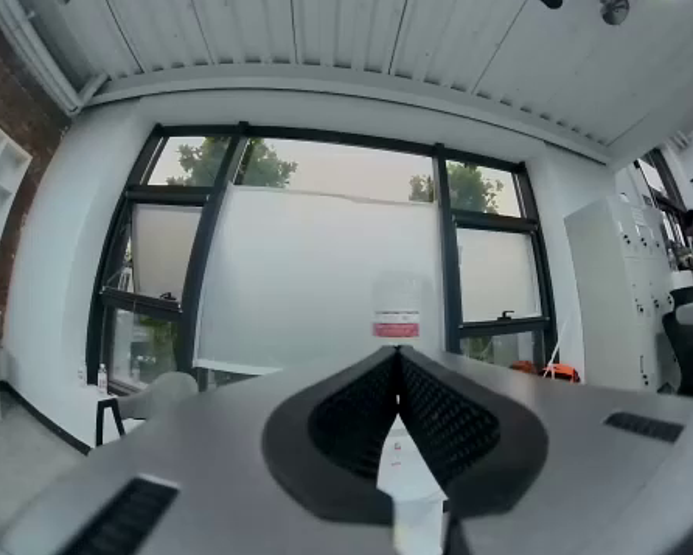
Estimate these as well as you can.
How far is point (314, 272) from me, looking through this camera in metres? Leave out the unit.
=> 1.57
Point (487, 87) to point (302, 352), how far in metres? Leave out the unit.
=> 2.40
Does this frame include the bottle? (Y/N)
=> Y.
